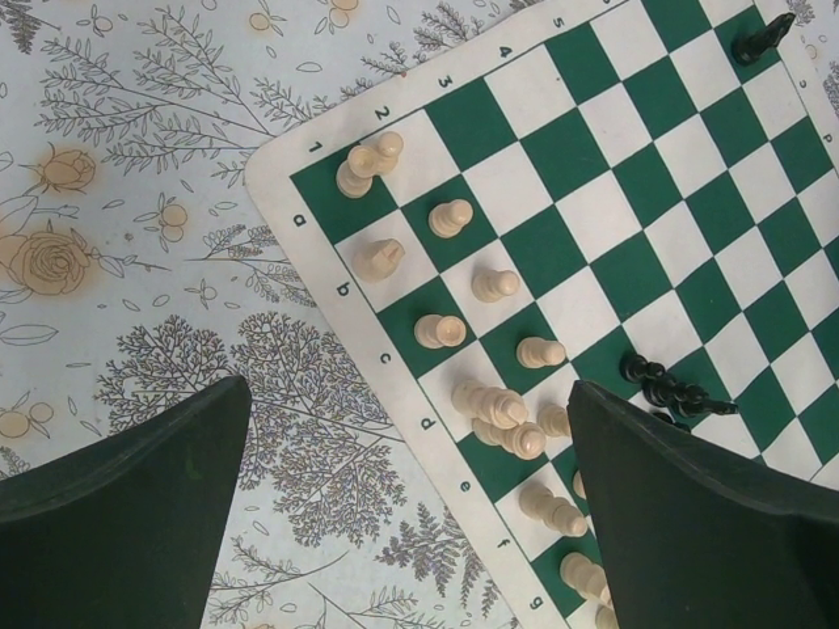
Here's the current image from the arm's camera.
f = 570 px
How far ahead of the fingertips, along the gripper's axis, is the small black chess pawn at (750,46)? Close to 245 millimetres.
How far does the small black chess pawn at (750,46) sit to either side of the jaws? Close to 191 millimetres right.
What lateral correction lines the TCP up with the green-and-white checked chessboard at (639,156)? Around 122 millimetres right.
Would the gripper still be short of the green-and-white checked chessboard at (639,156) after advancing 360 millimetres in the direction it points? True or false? False
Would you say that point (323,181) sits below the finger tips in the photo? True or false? False.
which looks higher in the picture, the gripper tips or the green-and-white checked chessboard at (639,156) In the picture, the green-and-white checked chessboard at (639,156) appears higher than the gripper tips.
